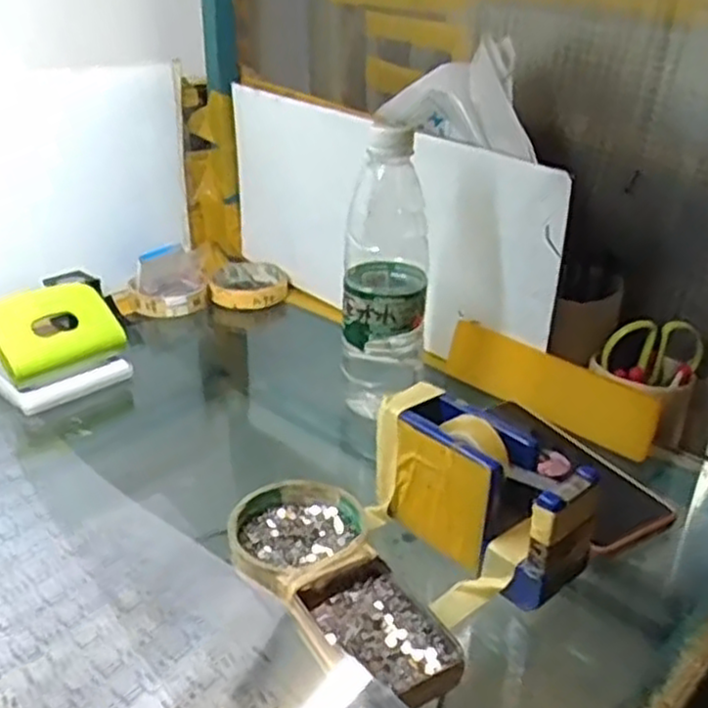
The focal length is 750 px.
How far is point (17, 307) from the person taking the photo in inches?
24.81

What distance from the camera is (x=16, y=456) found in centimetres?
55.2

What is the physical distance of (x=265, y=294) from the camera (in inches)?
32.37

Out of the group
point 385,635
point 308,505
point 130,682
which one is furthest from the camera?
point 308,505

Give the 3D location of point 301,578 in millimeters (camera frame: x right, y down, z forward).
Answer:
(-29, 126, 424)

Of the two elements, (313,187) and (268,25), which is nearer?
(313,187)

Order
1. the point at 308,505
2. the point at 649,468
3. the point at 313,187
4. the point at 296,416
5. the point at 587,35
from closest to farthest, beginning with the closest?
the point at 308,505 → the point at 649,468 → the point at 587,35 → the point at 313,187 → the point at 296,416

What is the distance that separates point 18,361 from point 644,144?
1.809 feet

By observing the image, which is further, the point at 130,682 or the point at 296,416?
the point at 296,416

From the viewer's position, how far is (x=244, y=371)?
3.281ft

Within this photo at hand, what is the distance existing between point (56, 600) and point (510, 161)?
0.434 metres

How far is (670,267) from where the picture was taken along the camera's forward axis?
25.73 inches

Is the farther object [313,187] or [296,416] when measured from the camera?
[296,416]

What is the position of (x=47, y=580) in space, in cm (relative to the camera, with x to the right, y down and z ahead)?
(-17.6, 13.0, 43.2)

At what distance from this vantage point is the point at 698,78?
1.935 feet

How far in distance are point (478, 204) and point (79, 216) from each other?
0.430 metres

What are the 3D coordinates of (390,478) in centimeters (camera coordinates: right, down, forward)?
(2.4, 8.0, 48.4)

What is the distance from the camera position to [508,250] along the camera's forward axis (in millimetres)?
619

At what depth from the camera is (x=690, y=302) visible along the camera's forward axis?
0.641m

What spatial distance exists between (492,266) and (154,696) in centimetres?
43.8

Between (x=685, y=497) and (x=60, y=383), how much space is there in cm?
51.6

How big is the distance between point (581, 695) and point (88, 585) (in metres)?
0.407

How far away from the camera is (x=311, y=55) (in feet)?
3.239
